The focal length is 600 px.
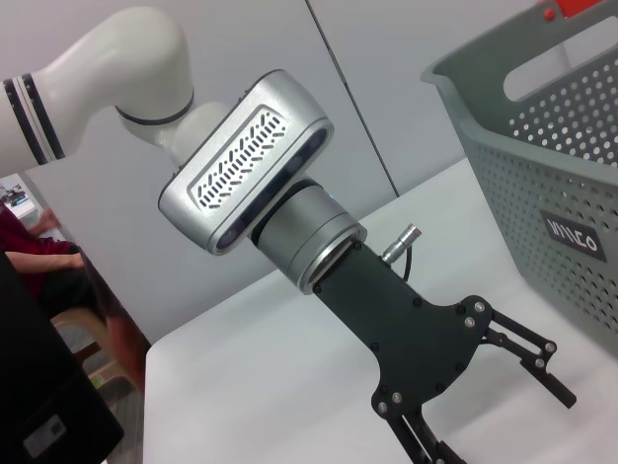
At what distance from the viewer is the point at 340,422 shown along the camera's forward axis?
0.460 meters

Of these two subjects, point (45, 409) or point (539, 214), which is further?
point (45, 409)

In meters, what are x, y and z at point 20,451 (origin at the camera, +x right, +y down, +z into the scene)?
(-0.342, 0.261, 0.716)

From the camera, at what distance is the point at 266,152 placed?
311 millimetres

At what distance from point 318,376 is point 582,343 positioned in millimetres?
219

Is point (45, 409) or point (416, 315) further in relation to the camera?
point (45, 409)

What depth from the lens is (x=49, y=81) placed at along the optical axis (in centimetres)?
36.2

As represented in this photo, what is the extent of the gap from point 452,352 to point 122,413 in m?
2.054

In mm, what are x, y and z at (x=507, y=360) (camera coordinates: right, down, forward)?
(143, 93, 432)

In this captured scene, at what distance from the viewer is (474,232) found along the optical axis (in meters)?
0.615

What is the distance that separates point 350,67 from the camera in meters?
0.745

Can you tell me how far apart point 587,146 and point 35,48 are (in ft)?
1.882

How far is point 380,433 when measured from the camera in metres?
0.428

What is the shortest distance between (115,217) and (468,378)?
19.41 inches

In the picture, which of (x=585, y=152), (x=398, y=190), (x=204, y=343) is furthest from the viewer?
(x=398, y=190)

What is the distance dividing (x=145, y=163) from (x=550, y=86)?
1.525 ft

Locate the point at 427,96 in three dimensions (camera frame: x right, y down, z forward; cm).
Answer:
(15.5, -17.6, 78.0)

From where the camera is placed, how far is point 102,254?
76.3 centimetres

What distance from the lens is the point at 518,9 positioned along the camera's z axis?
757 millimetres

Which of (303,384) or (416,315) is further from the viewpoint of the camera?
(303,384)

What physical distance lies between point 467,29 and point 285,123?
53.1cm

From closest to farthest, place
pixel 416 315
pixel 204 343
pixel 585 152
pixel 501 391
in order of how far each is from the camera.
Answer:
pixel 416 315 < pixel 501 391 < pixel 585 152 < pixel 204 343

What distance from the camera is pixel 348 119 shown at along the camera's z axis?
2.522 feet
